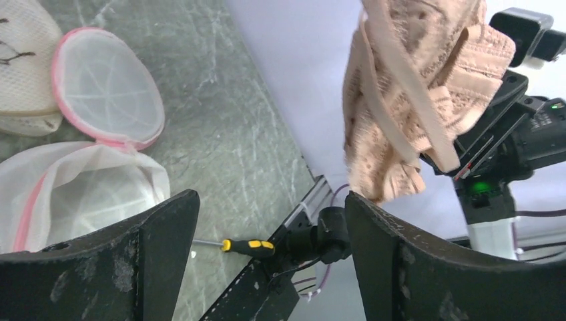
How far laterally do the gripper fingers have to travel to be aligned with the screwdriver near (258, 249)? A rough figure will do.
Close to 3 centimeters to the left.
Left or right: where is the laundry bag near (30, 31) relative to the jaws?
Left, I think.
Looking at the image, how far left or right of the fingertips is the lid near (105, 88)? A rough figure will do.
Roughly 23 centimeters to the left for the lid near (105, 88).
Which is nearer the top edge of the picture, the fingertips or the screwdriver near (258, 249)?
The fingertips are nearer the top of the picture than the screwdriver near (258, 249).
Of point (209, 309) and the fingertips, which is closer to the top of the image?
The fingertips are closer to the top edge than point (209, 309).
